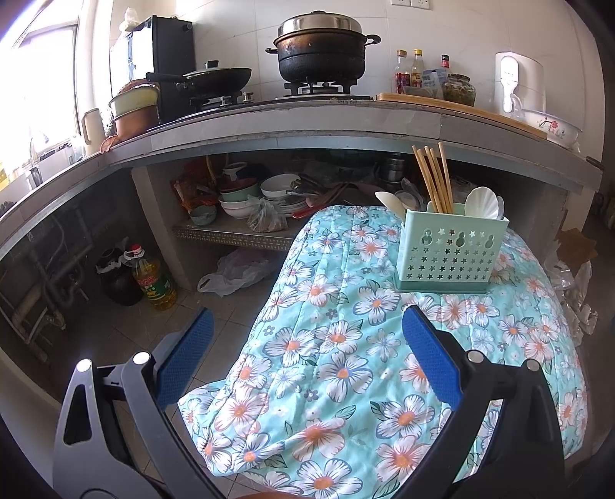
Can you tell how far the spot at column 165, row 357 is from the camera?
6.9 cm
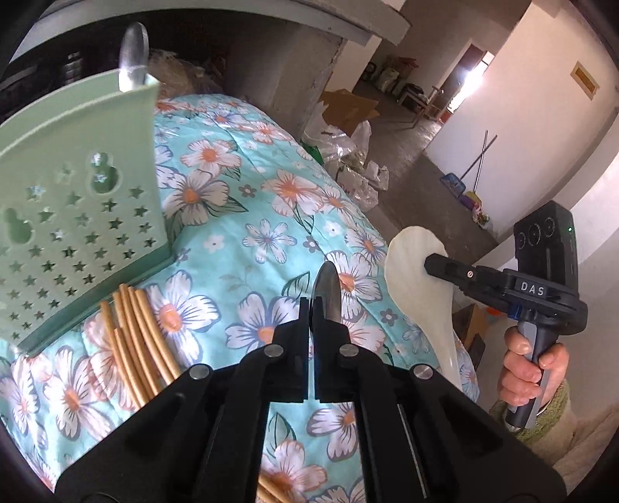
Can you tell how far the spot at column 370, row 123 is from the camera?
203.5 cm
